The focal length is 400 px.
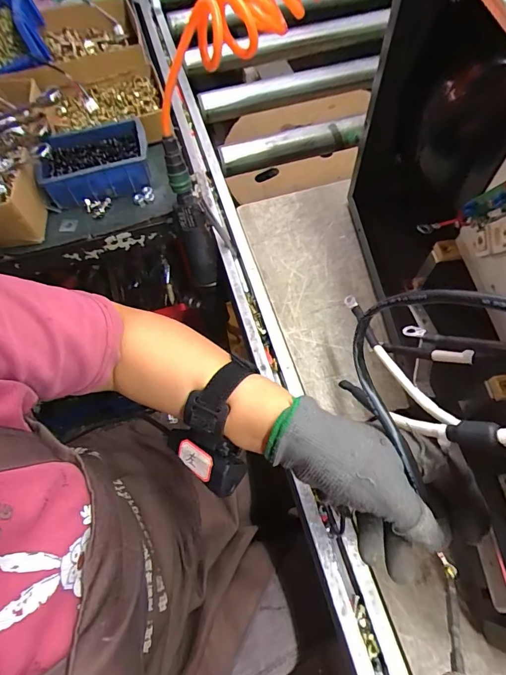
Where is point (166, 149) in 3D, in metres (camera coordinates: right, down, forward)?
(-0.093, -0.203, 0.428)

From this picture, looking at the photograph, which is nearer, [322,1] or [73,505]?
[73,505]

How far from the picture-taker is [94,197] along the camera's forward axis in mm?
522

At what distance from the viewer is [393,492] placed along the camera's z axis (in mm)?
243

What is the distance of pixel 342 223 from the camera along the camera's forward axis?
21.00 inches

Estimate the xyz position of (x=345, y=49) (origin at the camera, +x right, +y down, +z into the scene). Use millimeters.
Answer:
(190, -592, 814)

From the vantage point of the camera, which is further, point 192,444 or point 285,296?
point 285,296

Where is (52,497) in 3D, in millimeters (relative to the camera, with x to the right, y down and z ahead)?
(-114, 90, 225)

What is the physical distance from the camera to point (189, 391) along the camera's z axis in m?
0.31

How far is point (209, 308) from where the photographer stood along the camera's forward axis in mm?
632

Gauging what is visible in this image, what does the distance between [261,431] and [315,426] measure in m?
0.04

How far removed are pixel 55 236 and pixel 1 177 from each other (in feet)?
0.33

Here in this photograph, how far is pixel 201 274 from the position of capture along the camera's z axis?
0.55 m

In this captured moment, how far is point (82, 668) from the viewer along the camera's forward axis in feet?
0.69

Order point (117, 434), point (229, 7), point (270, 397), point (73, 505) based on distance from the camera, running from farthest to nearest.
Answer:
point (117, 434) > point (229, 7) > point (270, 397) > point (73, 505)

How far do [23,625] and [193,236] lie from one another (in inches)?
16.36

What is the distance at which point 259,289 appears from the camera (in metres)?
0.50

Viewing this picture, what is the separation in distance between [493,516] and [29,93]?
72.9 centimetres

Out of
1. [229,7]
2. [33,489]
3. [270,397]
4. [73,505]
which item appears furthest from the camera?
[229,7]

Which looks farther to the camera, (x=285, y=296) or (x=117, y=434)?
(x=117, y=434)

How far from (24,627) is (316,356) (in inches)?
13.24

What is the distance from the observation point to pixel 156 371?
30.7cm

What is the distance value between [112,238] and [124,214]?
0.04 m
